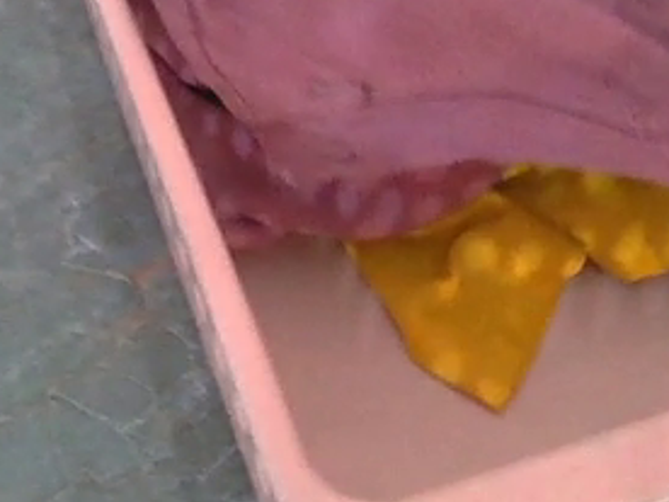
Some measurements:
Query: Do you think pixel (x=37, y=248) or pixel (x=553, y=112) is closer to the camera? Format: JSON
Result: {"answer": "pixel (x=553, y=112)"}
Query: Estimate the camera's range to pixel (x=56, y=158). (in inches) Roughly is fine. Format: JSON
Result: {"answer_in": 11}
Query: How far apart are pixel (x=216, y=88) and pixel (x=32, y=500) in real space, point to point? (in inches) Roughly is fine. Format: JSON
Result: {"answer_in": 4}
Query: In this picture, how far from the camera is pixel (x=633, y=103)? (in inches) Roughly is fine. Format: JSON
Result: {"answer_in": 9}
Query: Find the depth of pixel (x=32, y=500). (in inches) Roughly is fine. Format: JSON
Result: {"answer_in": 8}
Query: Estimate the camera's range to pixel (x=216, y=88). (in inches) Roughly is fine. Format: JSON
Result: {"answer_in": 8}
